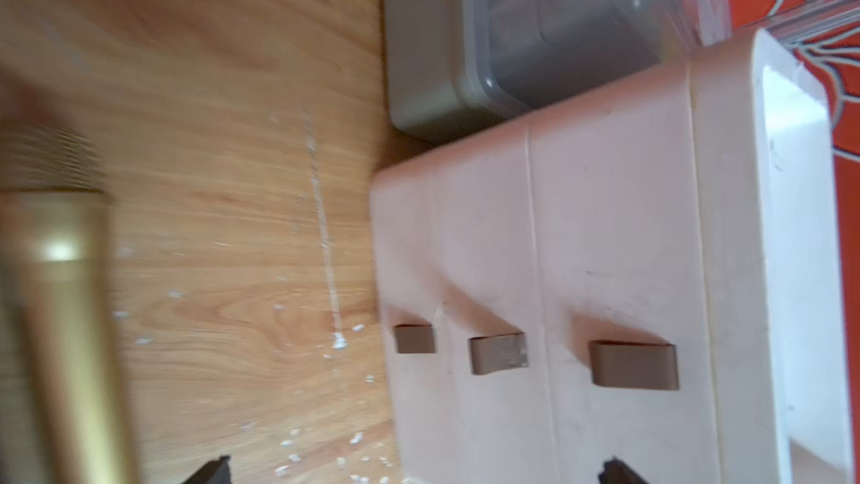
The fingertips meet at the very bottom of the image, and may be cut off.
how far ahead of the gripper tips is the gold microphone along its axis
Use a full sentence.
The approach-axis offset between the TCP and the gold microphone is 8.4 cm.
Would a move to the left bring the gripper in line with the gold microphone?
Yes.
